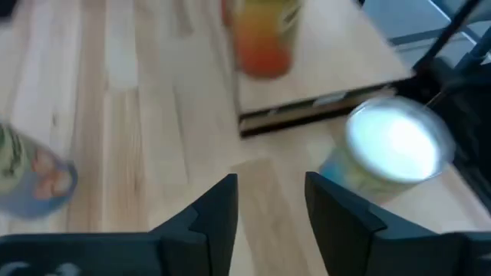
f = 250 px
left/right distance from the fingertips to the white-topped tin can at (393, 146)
With respect to the gripper tips, the lateral displacement of the white-topped tin can at (393, 146) is 0.087 m to the right.
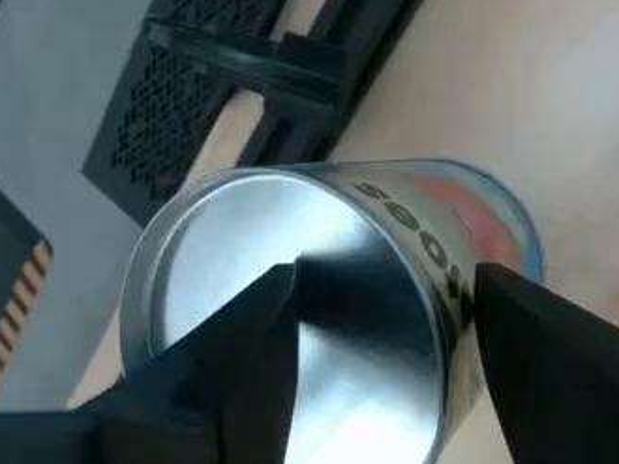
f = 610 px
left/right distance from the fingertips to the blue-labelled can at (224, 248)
With respect to the gripper tips, the lateral displacement of the blue-labelled can at (224, 248) is 0.029 m to the left.
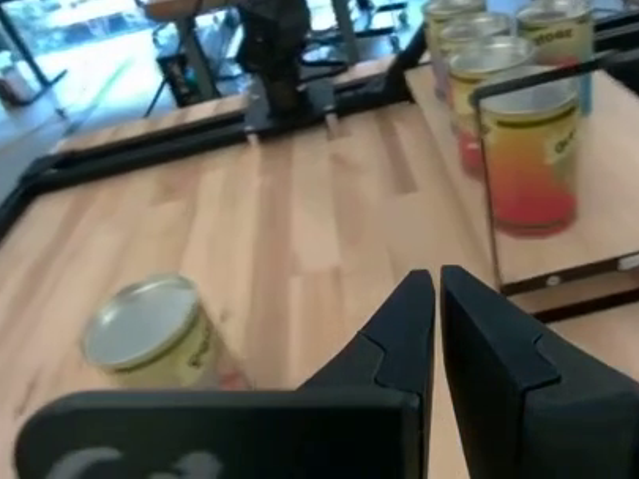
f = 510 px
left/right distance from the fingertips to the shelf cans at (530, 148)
With respect to the gripper tips, the lateral displacement of the shelf cans at (530, 148) is 0.079 m to the right.
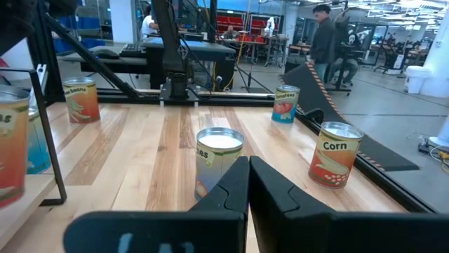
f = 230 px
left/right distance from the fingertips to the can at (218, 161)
With respect to the gripper tips, the lateral displacement of the can at (218, 161) is 0.022 m to the left.
